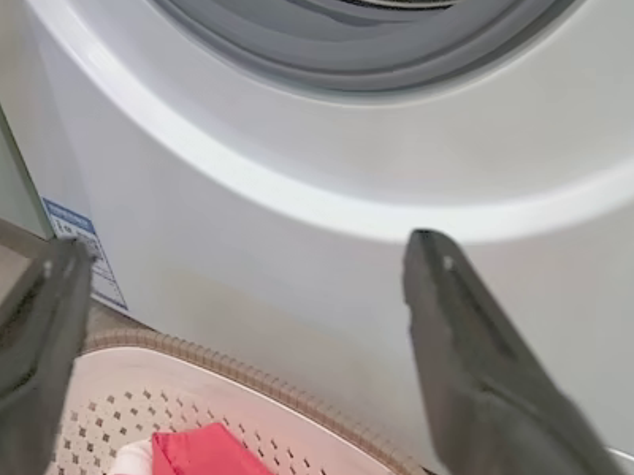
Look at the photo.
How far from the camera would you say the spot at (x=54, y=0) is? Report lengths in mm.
I'd say 475 millimetres.
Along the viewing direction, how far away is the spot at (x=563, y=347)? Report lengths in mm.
Roughly 403 millimetres.
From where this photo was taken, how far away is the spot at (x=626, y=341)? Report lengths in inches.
Approximately 14.8 inches.
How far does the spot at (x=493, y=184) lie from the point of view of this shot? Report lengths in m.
Roughly 0.383 metres.
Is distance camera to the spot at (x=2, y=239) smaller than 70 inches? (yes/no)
yes
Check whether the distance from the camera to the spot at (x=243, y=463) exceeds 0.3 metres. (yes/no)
yes
